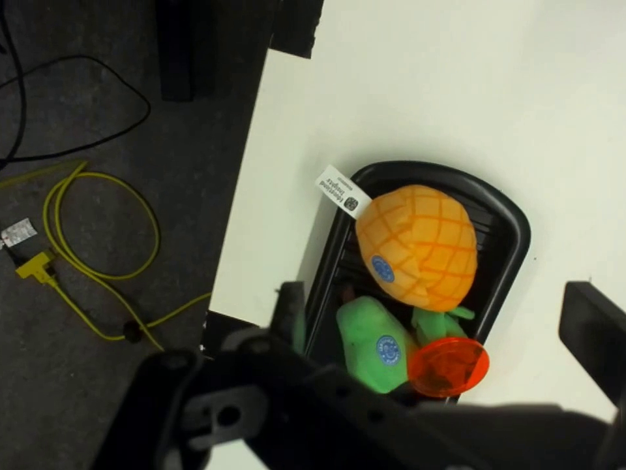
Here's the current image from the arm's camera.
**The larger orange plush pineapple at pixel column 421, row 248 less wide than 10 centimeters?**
yep

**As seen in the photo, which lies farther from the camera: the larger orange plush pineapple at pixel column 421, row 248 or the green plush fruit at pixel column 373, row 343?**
Probably the green plush fruit.

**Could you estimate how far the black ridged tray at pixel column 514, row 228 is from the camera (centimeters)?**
37.2 centimeters or so.

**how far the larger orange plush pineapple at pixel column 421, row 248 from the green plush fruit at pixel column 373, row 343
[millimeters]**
approx 104 millimeters

